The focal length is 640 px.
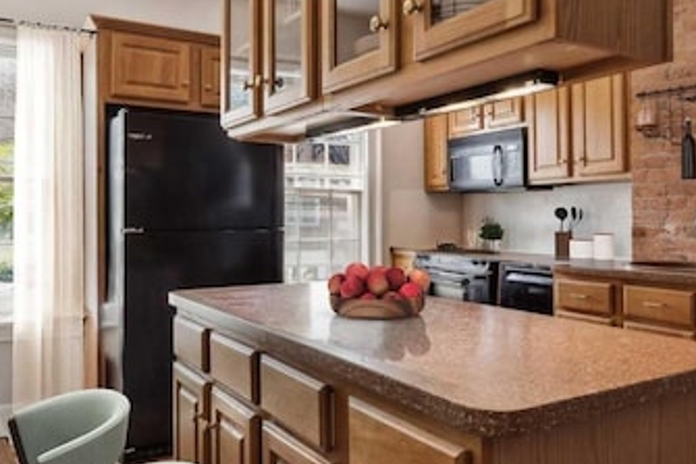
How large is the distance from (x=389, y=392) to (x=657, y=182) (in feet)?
9.36

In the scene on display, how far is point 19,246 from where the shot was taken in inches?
147

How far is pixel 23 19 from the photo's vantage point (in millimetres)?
3854

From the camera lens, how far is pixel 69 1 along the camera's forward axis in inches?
157

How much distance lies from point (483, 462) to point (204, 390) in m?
1.37

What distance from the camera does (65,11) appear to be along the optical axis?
399cm

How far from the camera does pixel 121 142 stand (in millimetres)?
3463

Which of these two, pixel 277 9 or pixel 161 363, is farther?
pixel 161 363

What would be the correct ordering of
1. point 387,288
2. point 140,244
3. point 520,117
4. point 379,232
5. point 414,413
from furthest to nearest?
1. point 379,232
2. point 520,117
3. point 140,244
4. point 387,288
5. point 414,413

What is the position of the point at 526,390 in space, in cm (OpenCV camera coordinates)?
(32, 28, 114)

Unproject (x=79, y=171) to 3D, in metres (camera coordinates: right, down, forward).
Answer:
(-1.59, -0.36, 3.86)

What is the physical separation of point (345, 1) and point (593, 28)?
30.6 inches

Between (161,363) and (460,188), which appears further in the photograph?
(460,188)

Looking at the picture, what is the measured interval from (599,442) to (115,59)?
3385mm

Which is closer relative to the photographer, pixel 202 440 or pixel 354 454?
pixel 354 454

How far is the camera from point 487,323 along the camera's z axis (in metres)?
1.84

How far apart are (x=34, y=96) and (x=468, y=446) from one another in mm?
3558

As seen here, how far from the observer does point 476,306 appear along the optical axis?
2148 mm

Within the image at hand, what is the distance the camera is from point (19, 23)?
147 inches

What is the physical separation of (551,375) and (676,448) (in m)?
0.31

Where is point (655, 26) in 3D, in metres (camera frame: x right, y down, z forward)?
(0.63, -0.42, 1.28)

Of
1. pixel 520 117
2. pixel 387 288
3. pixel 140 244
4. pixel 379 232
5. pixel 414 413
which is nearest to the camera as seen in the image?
pixel 414 413

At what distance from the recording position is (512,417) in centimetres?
101
